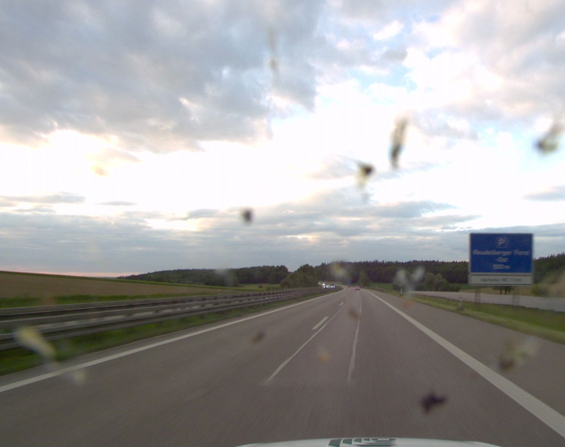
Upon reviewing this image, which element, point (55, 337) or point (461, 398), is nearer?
point (461, 398)

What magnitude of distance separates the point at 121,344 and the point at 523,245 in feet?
73.5

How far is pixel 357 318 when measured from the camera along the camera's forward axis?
710 inches

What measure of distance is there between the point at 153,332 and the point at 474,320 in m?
12.3

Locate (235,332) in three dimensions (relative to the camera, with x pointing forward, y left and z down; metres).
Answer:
(14.06, 1.51, 3.67)

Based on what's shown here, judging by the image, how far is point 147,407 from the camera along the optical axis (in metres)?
5.34

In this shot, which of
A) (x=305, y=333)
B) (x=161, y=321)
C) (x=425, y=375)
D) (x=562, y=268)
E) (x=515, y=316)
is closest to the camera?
(x=425, y=375)

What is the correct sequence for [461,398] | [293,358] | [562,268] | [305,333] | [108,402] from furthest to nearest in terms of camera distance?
[562,268]
[305,333]
[293,358]
[108,402]
[461,398]

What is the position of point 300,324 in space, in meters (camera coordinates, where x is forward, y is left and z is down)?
(16.28, -0.81, 4.01)

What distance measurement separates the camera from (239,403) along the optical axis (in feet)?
17.2

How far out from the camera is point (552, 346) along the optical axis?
8.44 metres

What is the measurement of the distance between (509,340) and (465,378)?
16.2 feet

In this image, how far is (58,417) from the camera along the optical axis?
5194 mm

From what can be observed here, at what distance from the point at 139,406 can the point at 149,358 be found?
4.09m

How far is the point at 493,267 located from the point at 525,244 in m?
2.47

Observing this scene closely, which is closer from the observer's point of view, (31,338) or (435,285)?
(31,338)

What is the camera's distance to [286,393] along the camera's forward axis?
5.62 m

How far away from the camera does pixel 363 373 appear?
6650 millimetres

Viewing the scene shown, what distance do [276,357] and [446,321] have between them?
31.9 feet

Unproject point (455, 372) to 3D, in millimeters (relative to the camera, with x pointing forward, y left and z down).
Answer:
(6316, -2936, 2482)

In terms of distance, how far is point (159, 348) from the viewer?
10.9 metres

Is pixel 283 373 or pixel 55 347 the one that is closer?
pixel 283 373

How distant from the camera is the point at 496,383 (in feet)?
18.0
